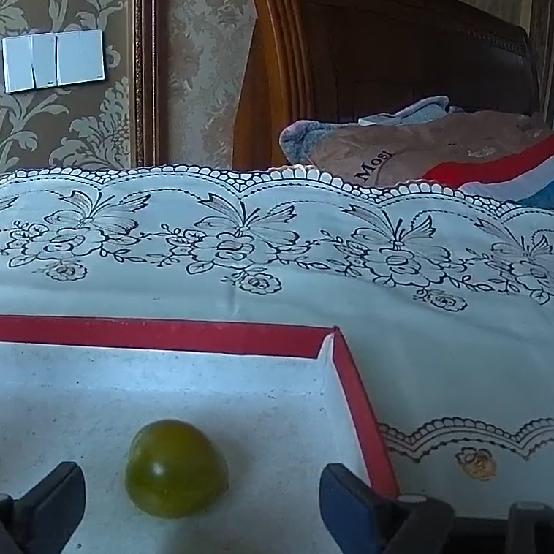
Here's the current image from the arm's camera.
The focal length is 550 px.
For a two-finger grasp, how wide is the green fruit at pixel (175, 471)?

3cm

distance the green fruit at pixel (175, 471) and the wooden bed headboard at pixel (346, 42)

118cm

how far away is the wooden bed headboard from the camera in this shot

106cm

